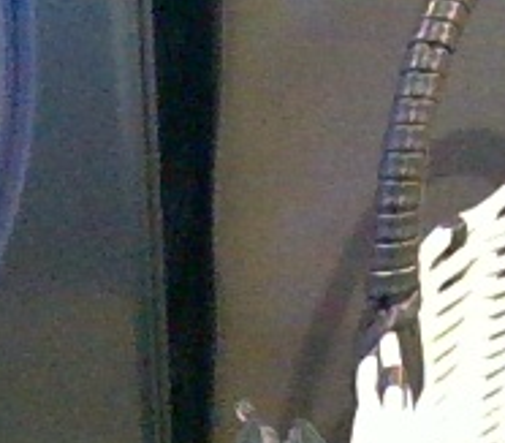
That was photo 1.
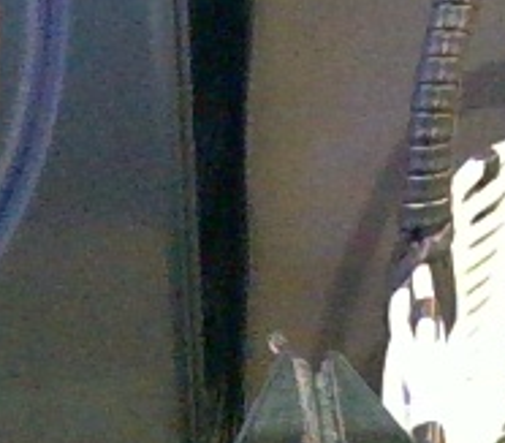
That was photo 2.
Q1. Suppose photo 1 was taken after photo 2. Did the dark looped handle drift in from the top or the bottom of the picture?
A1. The top

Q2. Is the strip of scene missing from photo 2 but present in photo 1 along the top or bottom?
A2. Top

